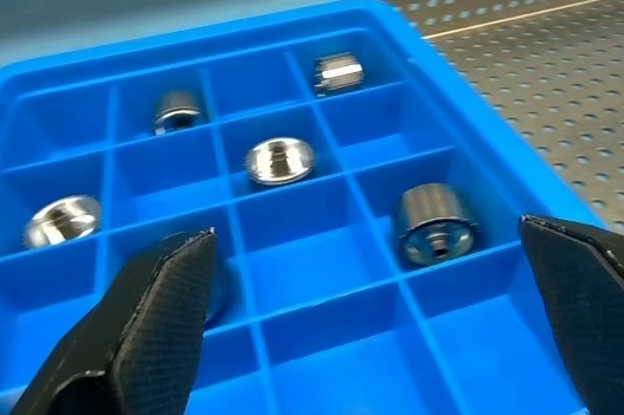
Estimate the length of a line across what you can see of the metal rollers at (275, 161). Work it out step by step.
Physical span ~ 3.2 cm
Edges: (246, 161), (313, 161)
Apparent span = 313 - 246 = 67 px
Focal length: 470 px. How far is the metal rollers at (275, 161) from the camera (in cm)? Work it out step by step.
Depth = focal length * physical span / apparent span = 470 * 3.2 / 67 = 22.4 cm
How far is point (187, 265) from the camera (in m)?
0.086
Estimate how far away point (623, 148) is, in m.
0.268
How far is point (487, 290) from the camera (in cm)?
18.8
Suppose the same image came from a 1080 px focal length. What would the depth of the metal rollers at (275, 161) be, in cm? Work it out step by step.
Depth = focal length * physical span / apparent span = 1080 * 3.2 / 67 = 51.6 cm
